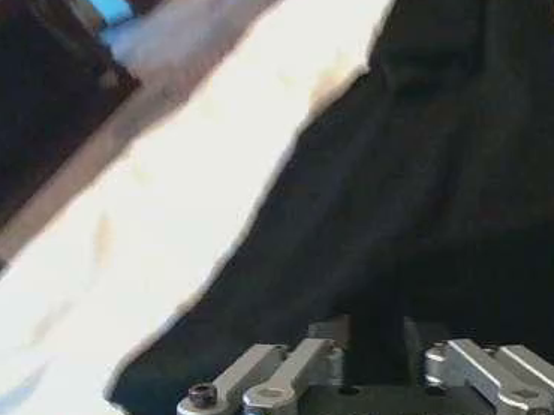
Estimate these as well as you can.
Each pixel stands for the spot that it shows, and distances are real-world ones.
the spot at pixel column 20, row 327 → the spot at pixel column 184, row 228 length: 18.1 centimeters
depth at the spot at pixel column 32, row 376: 52.2 centimeters
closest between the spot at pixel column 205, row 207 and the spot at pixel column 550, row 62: the spot at pixel column 550, row 62
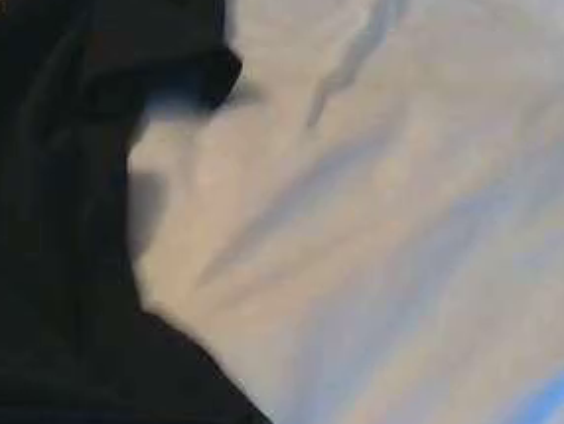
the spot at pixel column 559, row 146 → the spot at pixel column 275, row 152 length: 16.7 centimeters
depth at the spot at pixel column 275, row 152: 44.6 centimeters
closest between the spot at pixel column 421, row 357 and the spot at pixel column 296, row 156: the spot at pixel column 421, row 357
